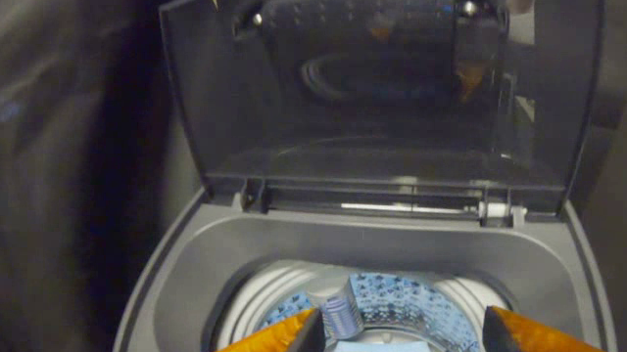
distance camera to pixel column 360, row 234: 27.2 cm
distance camera to pixel column 568, row 321: 14.9 cm
distance camera to the washing machine @ column 168, row 294: 26.3 cm
distance camera to the drum @ column 423, row 304: 25.0 cm
distance camera to pixel column 198, row 17: 23.2 cm
